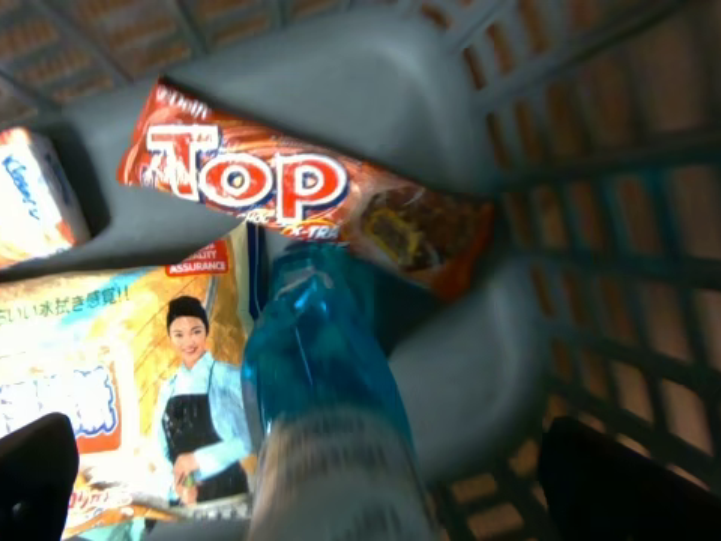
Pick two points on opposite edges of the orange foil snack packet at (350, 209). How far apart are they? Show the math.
Physical size: about 17.0 cm
Edges: (136, 128), (476, 257)
Size in the image = sqrt((476 - 136)^2 + (257 - 128)^2) = 364 px
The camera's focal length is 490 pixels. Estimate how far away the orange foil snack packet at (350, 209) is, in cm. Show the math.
Depth = focal length * physical size / size in the image = 490 * 17.0 / 364 = 22.9 cm
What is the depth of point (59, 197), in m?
0.213
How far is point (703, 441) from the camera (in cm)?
15.6
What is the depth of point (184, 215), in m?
0.236
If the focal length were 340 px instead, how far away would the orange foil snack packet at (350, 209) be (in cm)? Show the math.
Depth = focal length * physical size / size in the image = 340 * 17.0 / 364 = 15.9 cm
